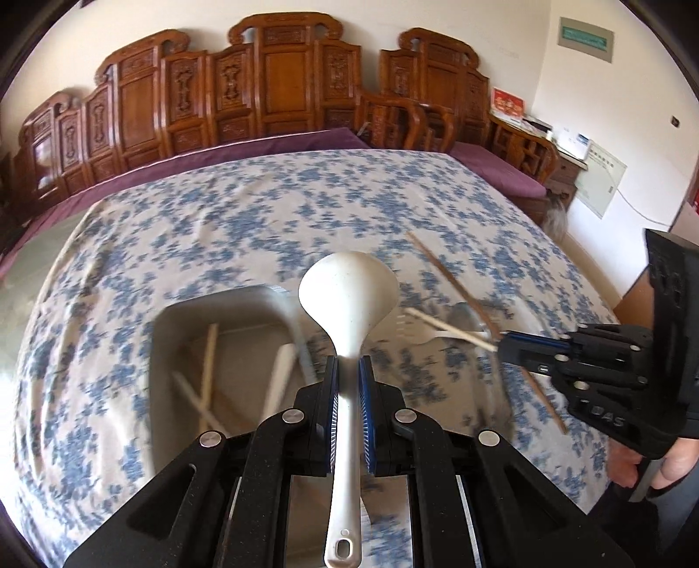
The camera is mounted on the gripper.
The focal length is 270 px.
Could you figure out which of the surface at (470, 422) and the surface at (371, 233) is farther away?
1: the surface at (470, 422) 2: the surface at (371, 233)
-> 2
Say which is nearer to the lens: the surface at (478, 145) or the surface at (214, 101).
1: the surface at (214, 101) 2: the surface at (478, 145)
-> 1
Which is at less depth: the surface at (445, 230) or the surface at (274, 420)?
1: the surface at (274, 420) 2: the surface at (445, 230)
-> 1
